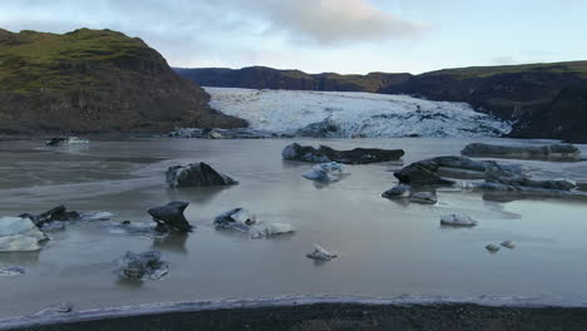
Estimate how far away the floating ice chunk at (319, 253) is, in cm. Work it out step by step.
Opposite edges: (305, 255), (337, 256)
Physical span: about 40.9 cm
Apparent span = sqrt((337 - 305)^2 + (256 - 255)^2) = 32 px
Focal length: about 530 px
Depth = focal length * physical span / apparent span = 530 * 40.9 / 32 = 677.4 cm
